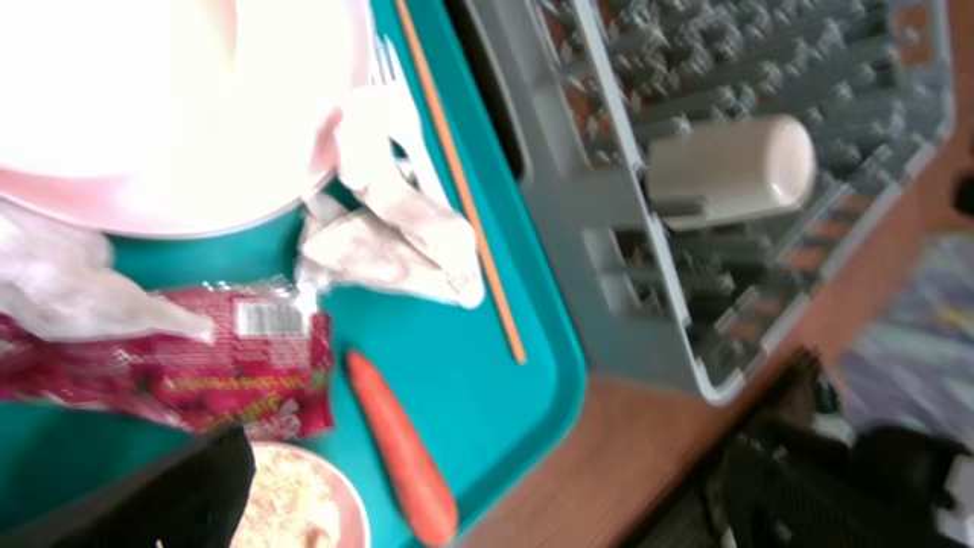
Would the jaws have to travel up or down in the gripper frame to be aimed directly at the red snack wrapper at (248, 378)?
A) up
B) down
B)
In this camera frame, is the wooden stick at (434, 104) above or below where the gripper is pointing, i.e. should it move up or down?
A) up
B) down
A)
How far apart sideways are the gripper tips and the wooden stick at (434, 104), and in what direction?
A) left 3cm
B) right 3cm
A)
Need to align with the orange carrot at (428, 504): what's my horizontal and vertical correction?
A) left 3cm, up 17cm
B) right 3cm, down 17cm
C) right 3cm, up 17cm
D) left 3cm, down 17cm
D)
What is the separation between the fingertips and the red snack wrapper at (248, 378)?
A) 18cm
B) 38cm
A)
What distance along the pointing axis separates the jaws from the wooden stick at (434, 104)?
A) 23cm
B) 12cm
A)
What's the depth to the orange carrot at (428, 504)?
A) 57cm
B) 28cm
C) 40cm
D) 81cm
B)
